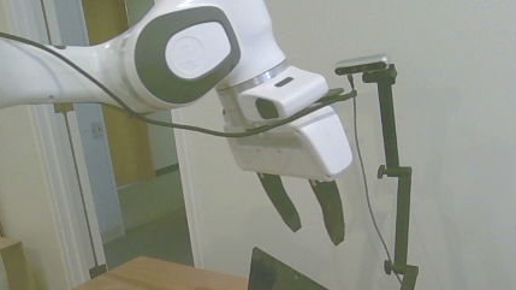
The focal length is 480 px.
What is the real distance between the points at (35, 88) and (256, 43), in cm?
23.7
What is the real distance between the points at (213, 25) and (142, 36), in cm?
6.9
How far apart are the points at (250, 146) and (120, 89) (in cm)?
17.7
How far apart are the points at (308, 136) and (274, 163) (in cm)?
9.9
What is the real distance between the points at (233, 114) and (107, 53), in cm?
15.7
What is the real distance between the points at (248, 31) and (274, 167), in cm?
16.5
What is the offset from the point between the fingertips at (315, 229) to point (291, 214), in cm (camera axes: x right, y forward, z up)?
-2.6, 2.9, 1.8
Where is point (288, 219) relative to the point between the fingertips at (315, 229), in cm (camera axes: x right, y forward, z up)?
-3.2, 2.8, 1.2
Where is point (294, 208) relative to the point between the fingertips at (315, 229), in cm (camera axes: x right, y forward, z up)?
-2.3, 3.0, 2.6
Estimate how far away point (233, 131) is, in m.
0.618
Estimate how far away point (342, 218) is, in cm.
56.7
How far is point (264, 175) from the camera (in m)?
0.629
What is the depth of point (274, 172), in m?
0.625
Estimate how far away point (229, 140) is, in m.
0.641
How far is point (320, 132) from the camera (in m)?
0.480
